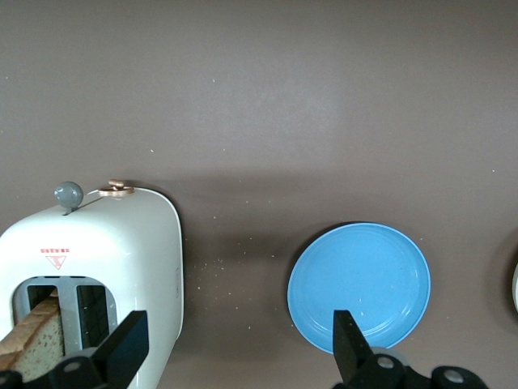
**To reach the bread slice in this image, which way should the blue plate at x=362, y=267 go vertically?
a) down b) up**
a)

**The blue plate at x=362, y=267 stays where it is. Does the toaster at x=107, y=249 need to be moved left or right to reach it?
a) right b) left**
a)

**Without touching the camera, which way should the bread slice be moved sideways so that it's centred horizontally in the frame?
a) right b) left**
a)

